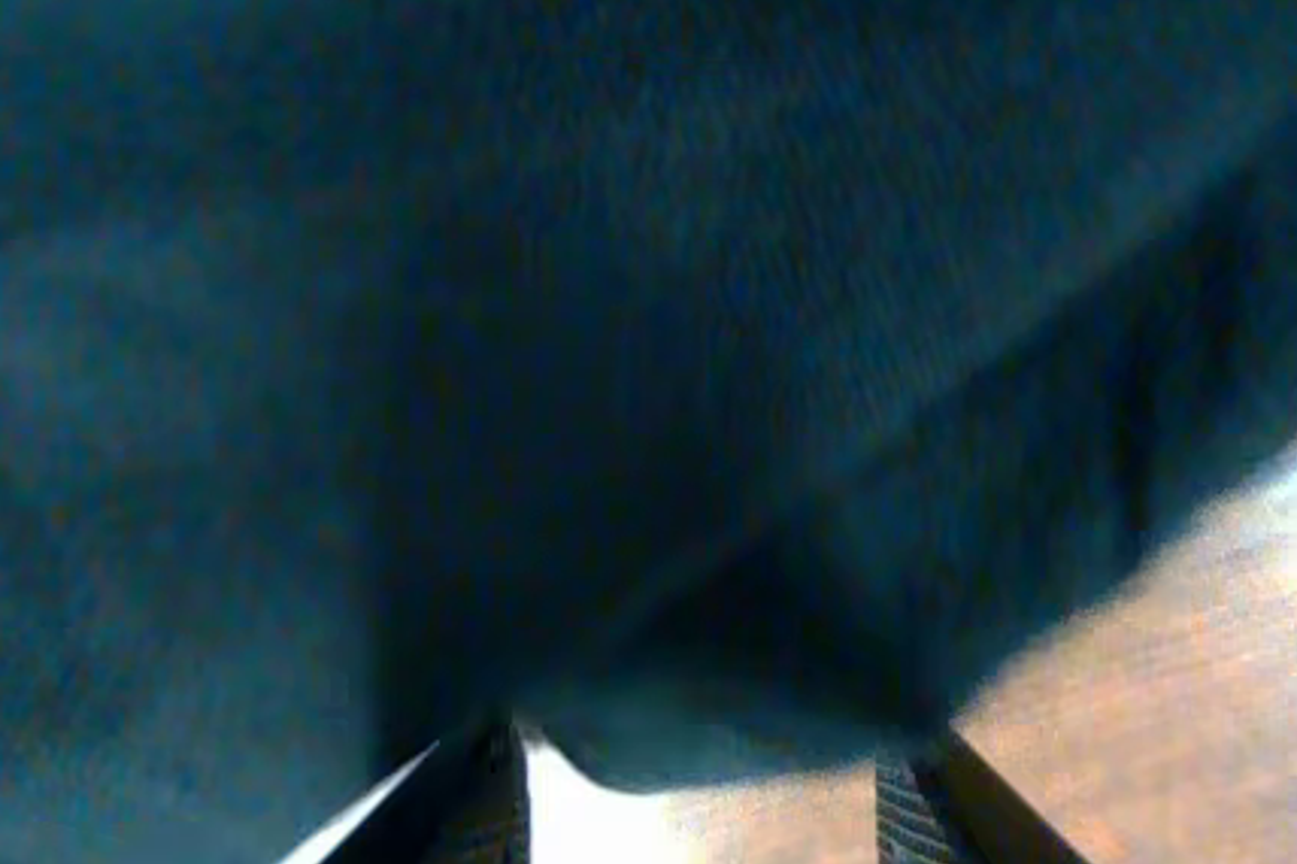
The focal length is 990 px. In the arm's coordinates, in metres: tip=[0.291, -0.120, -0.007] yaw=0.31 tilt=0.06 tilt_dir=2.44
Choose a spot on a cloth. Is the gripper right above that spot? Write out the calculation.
Cloth: pixel (574, 289)
Spot straight below the gripper: (704, 711)
Error right in the picture ≈ -0.011 m
Error up in the picture ≈ 0.044 m
Picture right, in the arm's axes = (cos(yaw), sin(yaw)) = (cos(0.31), sin(0.31)) = (0.952, 0.305)
Picture up, in the arm's axes = (-sin(yaw), cos(yaw)) = (-0.305, 0.952)
Move = error right · picture right + error up · picture up = -0.011 · (0.952, 0.305) + 0.044 · (-0.305, 0.952) = (-0.024, 0.039) m
Target = tip + move = (0.291, -0.120) + (-0.024, 0.039) = (0.267, -0.081) m
Length of the move = √((-0.024)² + 0.039²) = 0.046 m
Lined up (within 0.02 m)? 0.046 ≥ 0.02, so no
